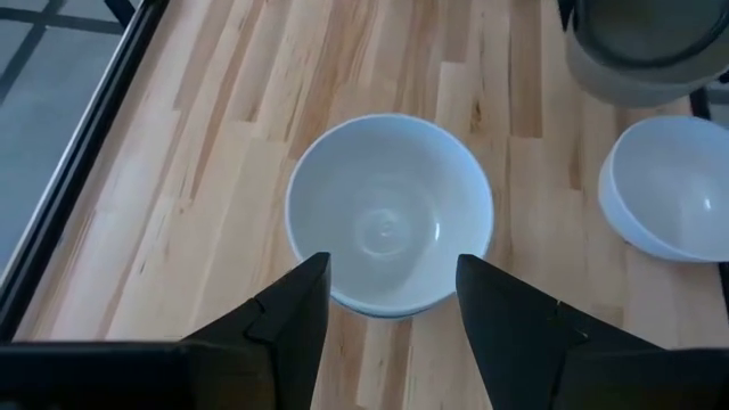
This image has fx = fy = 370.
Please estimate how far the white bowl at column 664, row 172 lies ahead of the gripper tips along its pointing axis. In the gripper's forward direction, the gap from the tips to the white bowl at column 664, row 172 measures 29.4 cm.
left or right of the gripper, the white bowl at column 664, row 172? Horizontally, the white bowl at column 664, row 172 is offset from the gripper to the right.
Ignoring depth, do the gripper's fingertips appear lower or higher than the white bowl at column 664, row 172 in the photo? The gripper's fingertips are lower in the photo.
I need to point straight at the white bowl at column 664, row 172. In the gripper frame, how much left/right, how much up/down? The in-plane displacement from the gripper axis to the white bowl at column 664, row 172 amounts to 31.5 cm right and 4.4 cm down.
